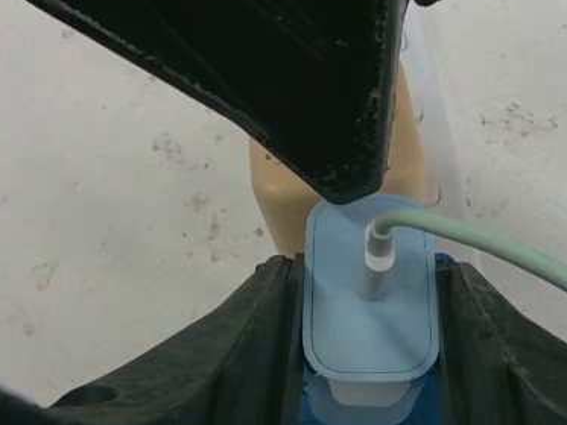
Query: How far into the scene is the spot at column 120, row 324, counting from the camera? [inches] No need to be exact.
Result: 12
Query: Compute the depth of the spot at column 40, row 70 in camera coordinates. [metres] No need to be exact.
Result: 0.37
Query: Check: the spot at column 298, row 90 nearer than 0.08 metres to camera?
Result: no
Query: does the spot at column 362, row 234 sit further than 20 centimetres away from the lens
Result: no
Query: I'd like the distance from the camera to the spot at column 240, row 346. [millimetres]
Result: 95
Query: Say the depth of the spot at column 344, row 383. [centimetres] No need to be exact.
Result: 13
